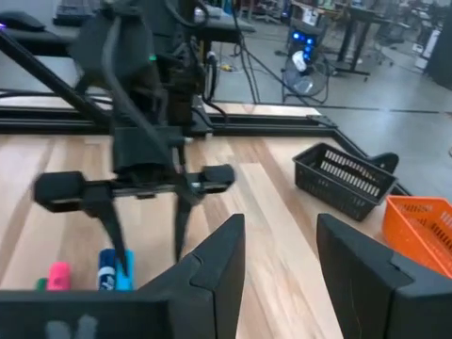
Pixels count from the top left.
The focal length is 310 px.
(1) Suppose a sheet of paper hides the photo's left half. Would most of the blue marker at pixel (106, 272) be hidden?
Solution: Yes
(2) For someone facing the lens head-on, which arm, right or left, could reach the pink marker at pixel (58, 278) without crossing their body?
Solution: Right
